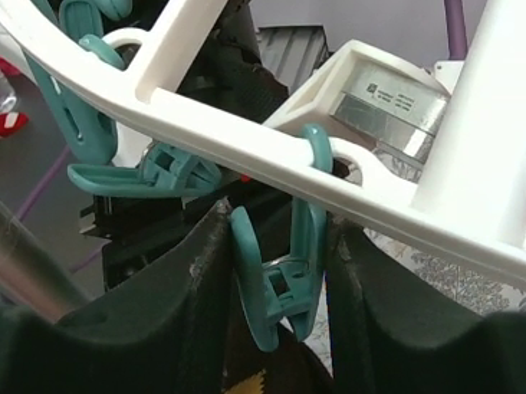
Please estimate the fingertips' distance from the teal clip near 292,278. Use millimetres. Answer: 18 millimetres.
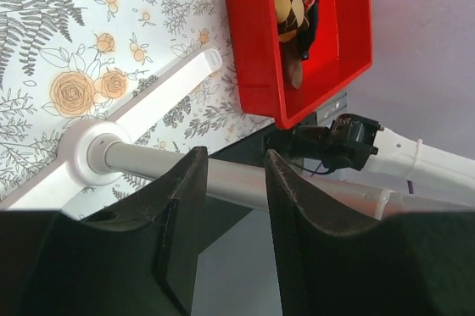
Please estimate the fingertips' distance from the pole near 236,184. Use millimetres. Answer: 47 millimetres.
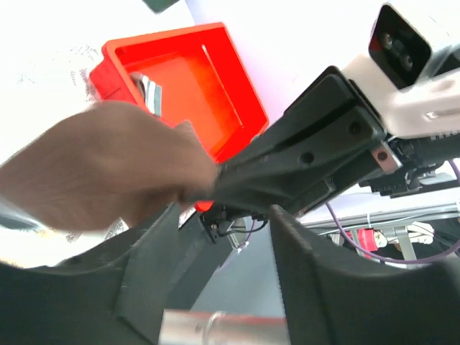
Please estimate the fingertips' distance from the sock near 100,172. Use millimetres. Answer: 68 millimetres.
